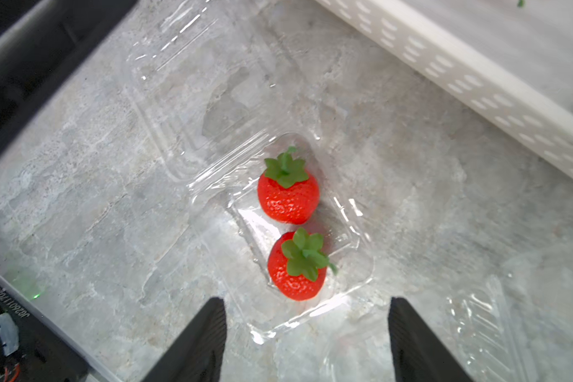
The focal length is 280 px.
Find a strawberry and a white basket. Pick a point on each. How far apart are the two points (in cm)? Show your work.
Strawberry: pixel (289, 192), depth: about 17.7 cm
White basket: pixel (523, 63), depth: about 17.1 cm
Gap in the image plane: about 16.1 cm
Depth gap = 17.7 - 17.1 = 0.6 cm
Distance = sqrt(gap in the image plane^2 + depth gap^2) = sqrt(16.1^2 + 0.6^2) = 16.1 cm
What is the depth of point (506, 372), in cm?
18.2
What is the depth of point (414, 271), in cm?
19.0
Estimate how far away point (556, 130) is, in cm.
10.7
